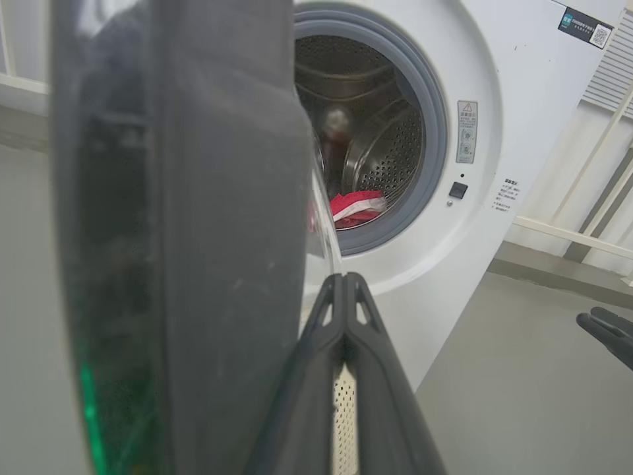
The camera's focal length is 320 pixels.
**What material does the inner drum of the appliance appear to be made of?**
Perforated metal, likely stainless steel

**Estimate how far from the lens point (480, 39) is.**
0.362 m

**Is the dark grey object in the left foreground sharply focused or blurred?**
Somewhat blurred

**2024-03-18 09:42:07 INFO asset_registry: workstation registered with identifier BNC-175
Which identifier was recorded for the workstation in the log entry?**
The workstation was registered with the identifier BNC-175.

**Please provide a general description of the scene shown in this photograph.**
A white front-loading washing machine stands open on a plain grey floor, with a red and white cloth item visible inside its drum. Dark gripper fingers extend into the view from the bottom, and a large dark grey object fills much of the left side. White railings and a low grey ledge are visible in the background.

